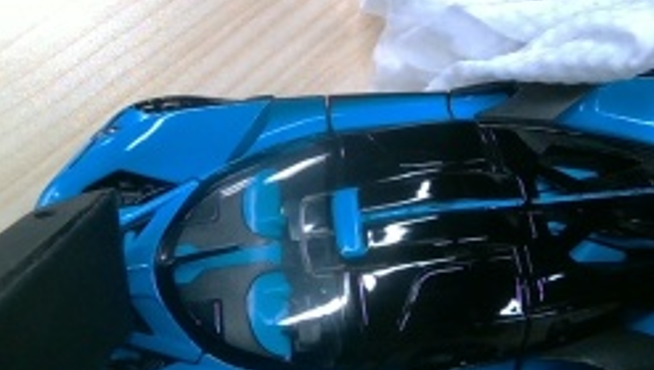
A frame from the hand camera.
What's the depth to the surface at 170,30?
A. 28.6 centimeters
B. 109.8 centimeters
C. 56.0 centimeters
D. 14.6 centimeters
D
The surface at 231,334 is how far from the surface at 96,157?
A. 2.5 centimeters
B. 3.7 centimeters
B
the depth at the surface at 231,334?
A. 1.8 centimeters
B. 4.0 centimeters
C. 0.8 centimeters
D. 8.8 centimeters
D
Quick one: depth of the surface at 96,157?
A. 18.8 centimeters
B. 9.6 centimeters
B
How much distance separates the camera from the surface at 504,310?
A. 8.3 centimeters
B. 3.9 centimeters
A
